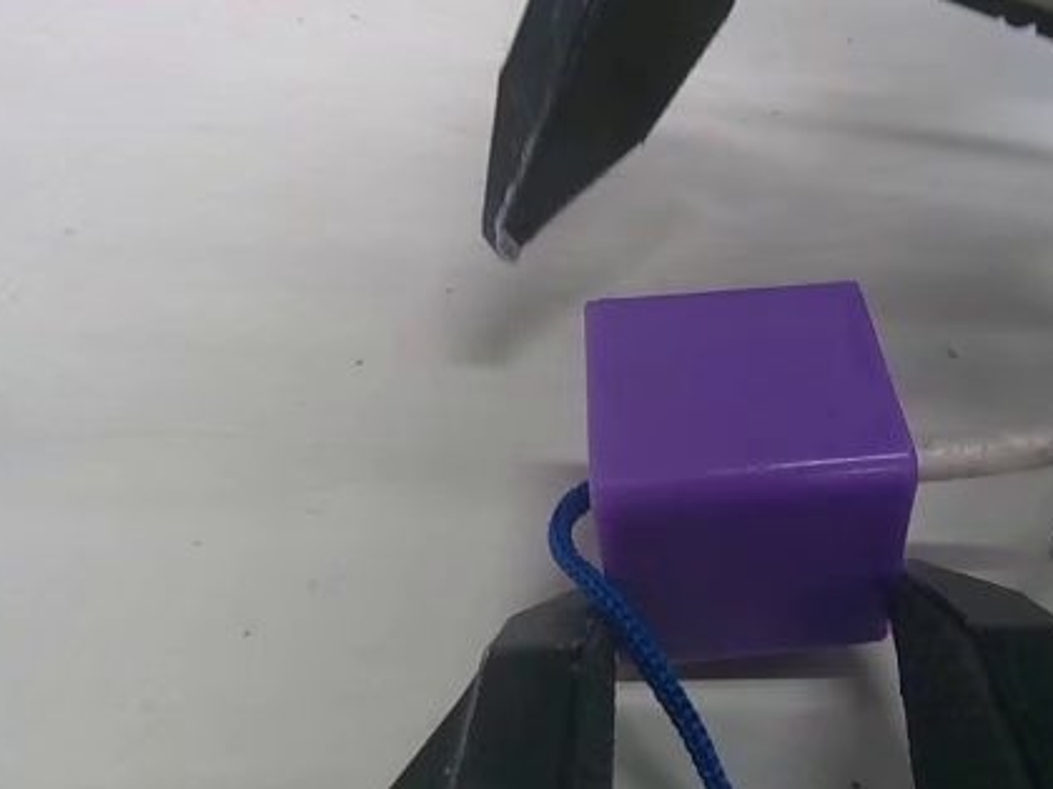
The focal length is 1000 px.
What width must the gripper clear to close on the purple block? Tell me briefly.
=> 29 millimeters, roughly.
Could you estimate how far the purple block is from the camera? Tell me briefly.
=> Roughly 90 millimeters from the viewpoint.
